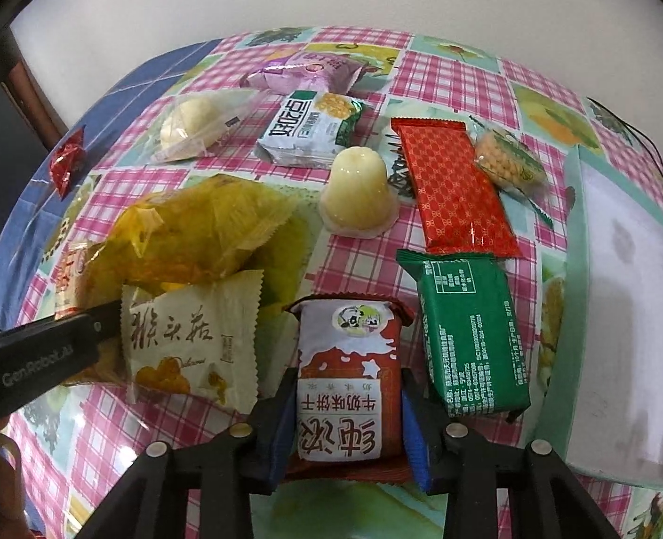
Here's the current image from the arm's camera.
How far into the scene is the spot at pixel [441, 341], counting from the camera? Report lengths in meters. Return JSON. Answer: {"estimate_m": 0.103}
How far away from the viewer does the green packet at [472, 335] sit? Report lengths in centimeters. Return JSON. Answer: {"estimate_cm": 10.3}
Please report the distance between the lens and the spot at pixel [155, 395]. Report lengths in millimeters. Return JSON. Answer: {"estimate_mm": 122}
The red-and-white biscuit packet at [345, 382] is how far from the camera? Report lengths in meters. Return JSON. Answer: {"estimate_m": 0.098}
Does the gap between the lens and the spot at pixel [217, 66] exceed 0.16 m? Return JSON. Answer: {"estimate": true}
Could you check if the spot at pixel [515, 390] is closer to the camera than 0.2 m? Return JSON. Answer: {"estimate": true}
